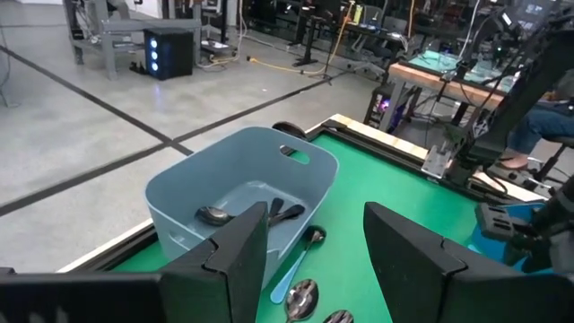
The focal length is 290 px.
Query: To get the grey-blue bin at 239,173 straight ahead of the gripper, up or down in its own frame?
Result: It's down in the gripper's frame.
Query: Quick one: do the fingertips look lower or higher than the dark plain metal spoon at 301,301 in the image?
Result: In the image, the fingertips appear higher than the dark plain metal spoon at 301,301.
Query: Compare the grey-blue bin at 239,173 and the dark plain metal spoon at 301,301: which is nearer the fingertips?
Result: The dark plain metal spoon, it's closer.
